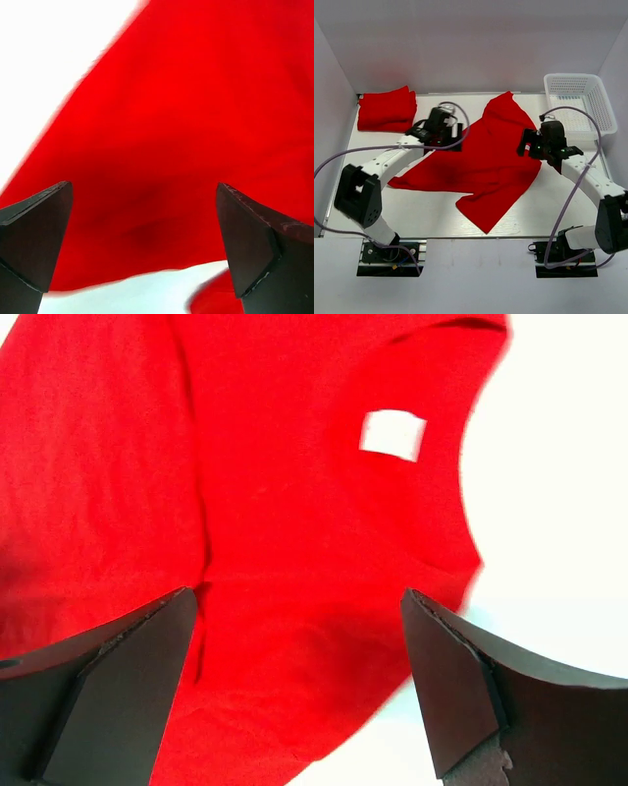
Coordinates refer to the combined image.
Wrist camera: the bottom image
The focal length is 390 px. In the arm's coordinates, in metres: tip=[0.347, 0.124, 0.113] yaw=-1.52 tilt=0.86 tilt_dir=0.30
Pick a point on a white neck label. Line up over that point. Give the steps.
White neck label: at (392, 434)
Spot straight below the gripper: (347, 572)
Error right in the picture: about 0.027 m
Error up in the picture: about 0.085 m
Picture right, in the arm's axes = (cos(yaw), sin(yaw)) = (cos(-1.52), sin(-1.52)) = (0.051, -0.999)
Picture up, in the arm's axes = (-sin(yaw), cos(yaw)) = (0.999, 0.051)
Move = error right * picture right + error up * picture up = 0.027 * (0.051, -0.999) + 0.085 * (0.999, 0.051) = (0.086, -0.023) m
Goal = tip + move = (0.347, 0.124) + (0.086, -0.023) = (0.433, 0.101) m
Length of the move = sqrt(0.086^2 + (-0.023)^2) = 0.089 m
Already lined up (within 0.02 m)? 0.089 >= 0.02, so no
